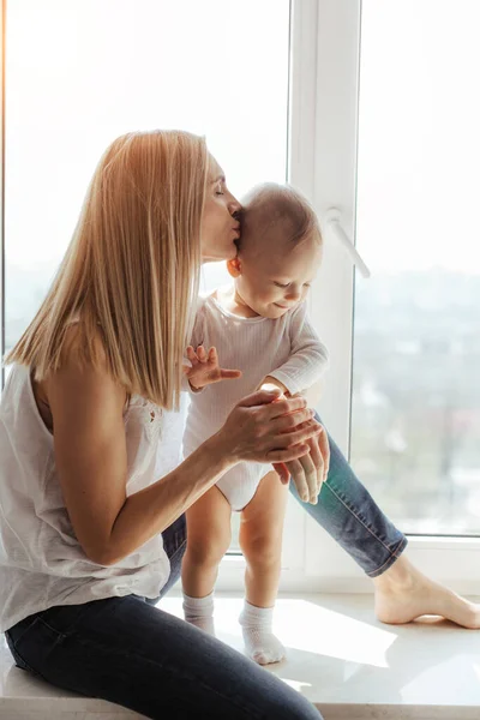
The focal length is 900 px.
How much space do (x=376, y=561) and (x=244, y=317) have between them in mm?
547

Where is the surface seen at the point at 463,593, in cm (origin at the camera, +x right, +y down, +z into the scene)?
(48, 50, 191)

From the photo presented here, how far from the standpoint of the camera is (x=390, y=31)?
1.77m

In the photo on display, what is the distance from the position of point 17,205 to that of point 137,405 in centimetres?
66

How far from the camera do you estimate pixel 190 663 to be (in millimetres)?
1277

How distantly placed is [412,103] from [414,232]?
254 millimetres

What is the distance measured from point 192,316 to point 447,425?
0.72 metres

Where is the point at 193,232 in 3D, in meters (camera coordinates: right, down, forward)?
(-0.07, -0.19, 1.36)

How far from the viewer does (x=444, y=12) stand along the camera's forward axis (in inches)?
69.4

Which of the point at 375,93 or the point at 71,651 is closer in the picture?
the point at 71,651

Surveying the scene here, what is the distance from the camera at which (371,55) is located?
69.8 inches

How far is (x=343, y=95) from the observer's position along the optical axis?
1.76 meters

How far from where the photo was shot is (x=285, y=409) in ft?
4.32

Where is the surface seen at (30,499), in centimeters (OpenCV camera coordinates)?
(-31, 21, 134)

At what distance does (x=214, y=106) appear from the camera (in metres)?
1.80

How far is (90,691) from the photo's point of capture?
1.34 metres

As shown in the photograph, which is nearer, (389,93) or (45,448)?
(45,448)

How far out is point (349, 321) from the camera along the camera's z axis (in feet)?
6.03

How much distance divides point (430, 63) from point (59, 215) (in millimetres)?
800

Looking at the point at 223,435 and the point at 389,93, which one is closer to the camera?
the point at 223,435

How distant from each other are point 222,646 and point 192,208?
0.66m
